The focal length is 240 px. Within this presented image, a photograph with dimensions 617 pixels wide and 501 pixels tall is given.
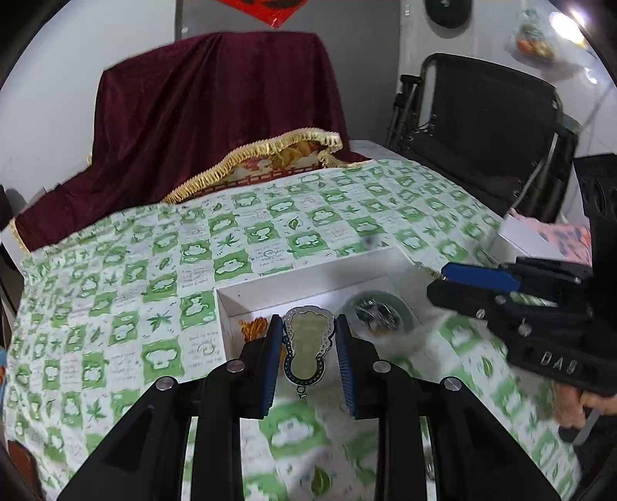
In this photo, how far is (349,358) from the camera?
8.3cm

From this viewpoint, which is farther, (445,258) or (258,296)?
(445,258)

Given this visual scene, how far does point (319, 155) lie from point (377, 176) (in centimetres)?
12.8

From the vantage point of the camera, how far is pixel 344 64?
0.59 m

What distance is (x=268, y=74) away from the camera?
0.988ft

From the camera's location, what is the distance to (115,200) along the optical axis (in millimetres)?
289

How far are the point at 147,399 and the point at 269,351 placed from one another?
0.170 ft

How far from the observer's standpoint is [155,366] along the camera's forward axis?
6.73 inches

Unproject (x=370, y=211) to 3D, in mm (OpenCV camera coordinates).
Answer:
(95, -79, 356)

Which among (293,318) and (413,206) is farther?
(413,206)

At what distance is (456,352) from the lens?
190 millimetres

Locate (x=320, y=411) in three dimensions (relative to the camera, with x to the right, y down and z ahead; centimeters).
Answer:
(0.9, 11.6, 15.8)

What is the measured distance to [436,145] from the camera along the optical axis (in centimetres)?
60.6

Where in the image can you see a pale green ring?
(380, 314)

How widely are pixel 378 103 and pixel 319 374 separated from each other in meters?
0.95

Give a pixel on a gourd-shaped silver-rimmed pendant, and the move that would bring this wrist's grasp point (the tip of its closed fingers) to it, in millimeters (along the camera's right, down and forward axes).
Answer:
(307, 340), offset (-1, 7, -10)

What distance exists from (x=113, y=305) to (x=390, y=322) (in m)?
0.32

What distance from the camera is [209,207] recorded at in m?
0.36

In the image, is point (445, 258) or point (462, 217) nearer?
point (445, 258)
